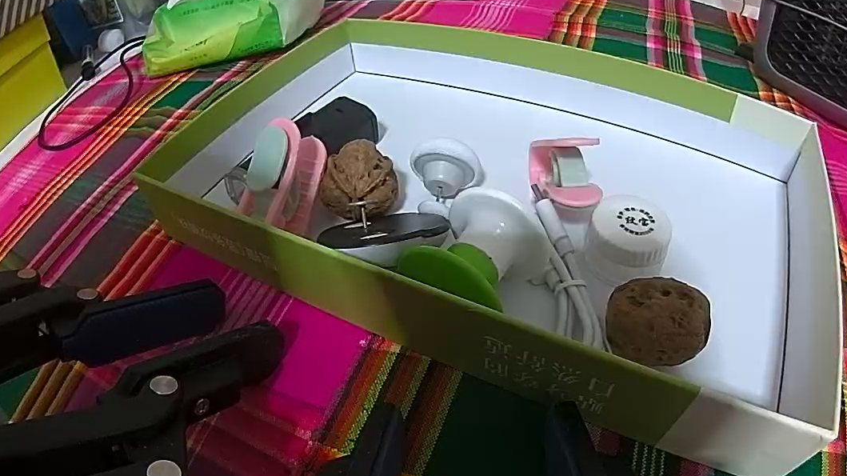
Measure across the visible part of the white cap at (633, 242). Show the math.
Physical span ≈ 2.6 cm
Endpoints: (587, 230), (666, 252)
Apparent span = √((666 - 587)² + (252 - 230)²) = 82 px
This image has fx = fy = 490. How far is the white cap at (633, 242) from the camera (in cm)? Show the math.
Depth = focal length × physical span / apparent span = 490 × 2.6 / 82 = 15.5 cm
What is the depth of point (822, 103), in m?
0.232
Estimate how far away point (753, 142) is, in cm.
18.4
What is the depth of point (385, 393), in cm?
13.6
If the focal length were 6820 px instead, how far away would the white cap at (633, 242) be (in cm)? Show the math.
Depth = focal length × physical span / apparent span = 6820 × 2.6 / 82 = 216.2 cm
